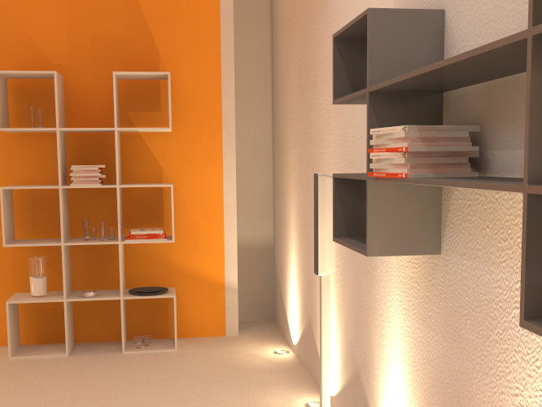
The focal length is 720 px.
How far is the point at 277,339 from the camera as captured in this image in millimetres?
5557

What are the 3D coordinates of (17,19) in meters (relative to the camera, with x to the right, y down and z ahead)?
(-1.84, -1.33, 5.32)

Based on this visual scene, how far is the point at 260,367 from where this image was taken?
4781 mm

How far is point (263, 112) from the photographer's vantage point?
20.1ft

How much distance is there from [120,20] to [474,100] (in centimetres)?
386

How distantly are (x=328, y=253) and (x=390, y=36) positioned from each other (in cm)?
113

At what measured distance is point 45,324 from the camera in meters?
5.46

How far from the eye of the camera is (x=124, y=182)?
18.0ft

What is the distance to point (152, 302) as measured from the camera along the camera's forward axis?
5568 millimetres

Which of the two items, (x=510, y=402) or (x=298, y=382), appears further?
(x=298, y=382)

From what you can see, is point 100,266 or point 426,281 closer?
point 426,281

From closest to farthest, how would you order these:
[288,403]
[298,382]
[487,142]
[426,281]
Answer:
[487,142]
[426,281]
[288,403]
[298,382]

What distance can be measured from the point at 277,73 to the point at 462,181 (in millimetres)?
4243

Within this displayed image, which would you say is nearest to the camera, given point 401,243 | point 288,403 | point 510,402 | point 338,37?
point 510,402

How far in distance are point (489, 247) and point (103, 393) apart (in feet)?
9.65

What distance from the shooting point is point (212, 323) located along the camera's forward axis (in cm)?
565

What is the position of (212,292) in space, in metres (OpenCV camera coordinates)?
(-0.46, 0.70, 5.63)

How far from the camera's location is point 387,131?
208 cm

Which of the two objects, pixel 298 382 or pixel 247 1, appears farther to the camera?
pixel 247 1

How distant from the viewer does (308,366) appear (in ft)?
15.3

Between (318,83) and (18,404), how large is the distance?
253 centimetres

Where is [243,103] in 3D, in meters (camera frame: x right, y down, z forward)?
(-0.23, -0.83, 6.09)

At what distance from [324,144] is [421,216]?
1.78 m
